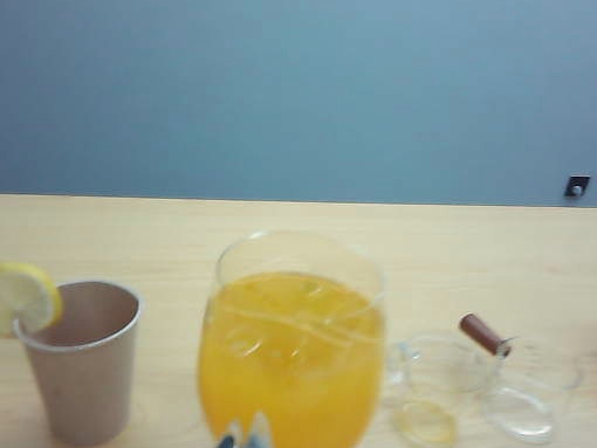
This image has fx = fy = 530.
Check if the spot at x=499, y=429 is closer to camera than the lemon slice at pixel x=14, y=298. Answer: No.
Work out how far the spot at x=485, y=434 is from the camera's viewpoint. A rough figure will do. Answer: Roughly 402 mm from the viewpoint.
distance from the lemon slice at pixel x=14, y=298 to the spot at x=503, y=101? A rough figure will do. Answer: Best guess: 1969 mm.
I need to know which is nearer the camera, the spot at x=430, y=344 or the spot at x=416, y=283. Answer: The spot at x=430, y=344 is nearer the lens.
